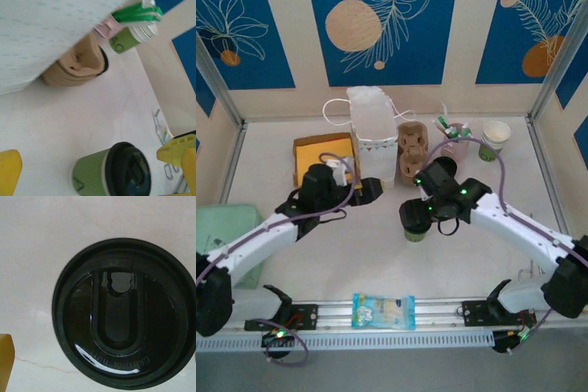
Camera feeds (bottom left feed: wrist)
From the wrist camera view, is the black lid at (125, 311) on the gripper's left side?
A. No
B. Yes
A. No
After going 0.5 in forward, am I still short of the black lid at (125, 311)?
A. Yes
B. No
A. Yes
